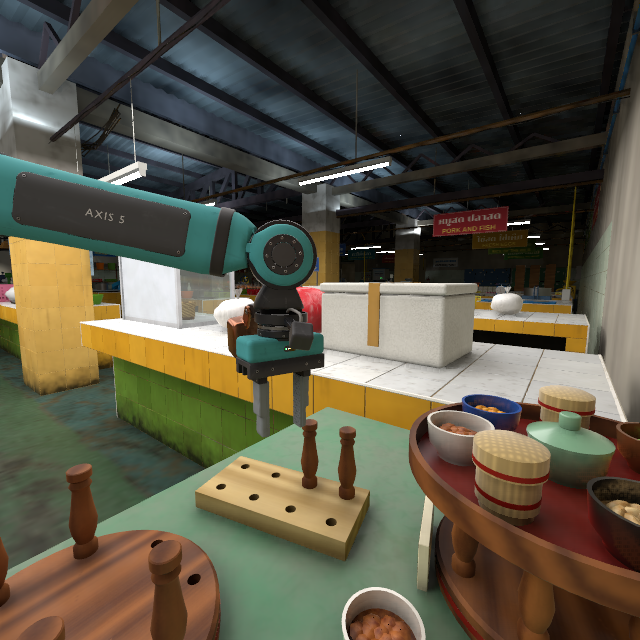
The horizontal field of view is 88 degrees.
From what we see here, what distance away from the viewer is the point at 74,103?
3.21 metres

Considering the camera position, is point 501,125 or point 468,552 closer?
point 468,552

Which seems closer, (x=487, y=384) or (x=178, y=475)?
(x=487, y=384)

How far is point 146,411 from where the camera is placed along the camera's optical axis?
2.36 m

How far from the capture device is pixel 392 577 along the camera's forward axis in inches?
16.29

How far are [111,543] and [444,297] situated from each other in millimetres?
1061

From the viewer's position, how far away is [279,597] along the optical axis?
1.270 ft

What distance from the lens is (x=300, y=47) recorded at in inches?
128.22

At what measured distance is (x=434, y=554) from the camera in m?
0.45

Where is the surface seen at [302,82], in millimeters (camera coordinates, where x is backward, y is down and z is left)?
(-3851, -2771, 204)

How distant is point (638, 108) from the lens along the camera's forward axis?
5.996 feet

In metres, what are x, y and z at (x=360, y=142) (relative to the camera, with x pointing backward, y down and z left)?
(-5.579, -3.001, -0.685)

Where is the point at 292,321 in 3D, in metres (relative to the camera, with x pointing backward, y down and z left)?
(-0.395, 0.002, 0.033)

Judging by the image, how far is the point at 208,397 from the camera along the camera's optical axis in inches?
73.46

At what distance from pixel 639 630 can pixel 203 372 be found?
147.9 centimetres

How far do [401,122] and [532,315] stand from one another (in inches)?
134.99

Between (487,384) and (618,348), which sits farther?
(618,348)

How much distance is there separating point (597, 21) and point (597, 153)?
3.66 metres

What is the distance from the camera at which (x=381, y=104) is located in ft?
14.18

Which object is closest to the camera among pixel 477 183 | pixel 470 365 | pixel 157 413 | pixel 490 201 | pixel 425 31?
pixel 470 365

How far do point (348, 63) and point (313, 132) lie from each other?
1850 mm

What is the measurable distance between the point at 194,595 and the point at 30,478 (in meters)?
2.19

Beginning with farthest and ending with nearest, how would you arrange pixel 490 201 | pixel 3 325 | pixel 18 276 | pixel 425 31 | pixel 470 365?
1. pixel 490 201
2. pixel 3 325
3. pixel 18 276
4. pixel 425 31
5. pixel 470 365
